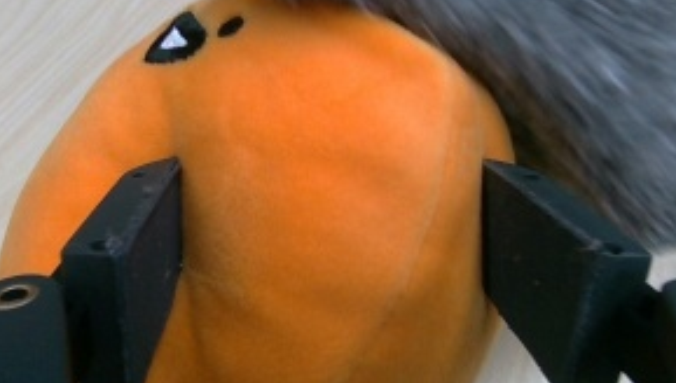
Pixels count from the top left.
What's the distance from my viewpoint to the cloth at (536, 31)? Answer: About 114 millimeters.
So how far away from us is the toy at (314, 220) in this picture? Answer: About 90 millimeters.
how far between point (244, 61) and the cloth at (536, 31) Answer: About 64 millimeters.
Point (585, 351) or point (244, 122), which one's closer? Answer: Point (585, 351).
